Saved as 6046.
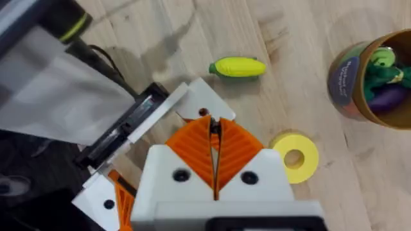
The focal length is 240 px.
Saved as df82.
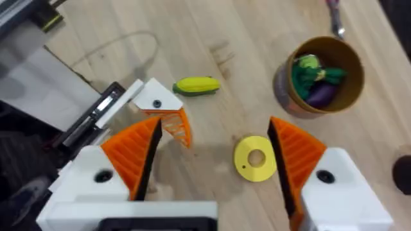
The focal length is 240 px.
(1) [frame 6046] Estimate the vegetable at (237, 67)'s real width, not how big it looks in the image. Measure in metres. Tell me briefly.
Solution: Somewhere near 0.033 meters.
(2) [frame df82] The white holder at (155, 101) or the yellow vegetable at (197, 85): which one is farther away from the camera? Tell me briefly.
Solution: The yellow vegetable, by depth.
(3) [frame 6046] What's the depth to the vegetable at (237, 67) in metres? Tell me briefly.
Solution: Roughly 0.366 meters.
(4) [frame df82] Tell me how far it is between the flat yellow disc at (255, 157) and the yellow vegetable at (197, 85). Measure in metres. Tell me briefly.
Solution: approx 0.185 meters
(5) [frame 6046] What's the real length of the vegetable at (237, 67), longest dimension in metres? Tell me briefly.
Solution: Roughly 0.092 meters at its longest.
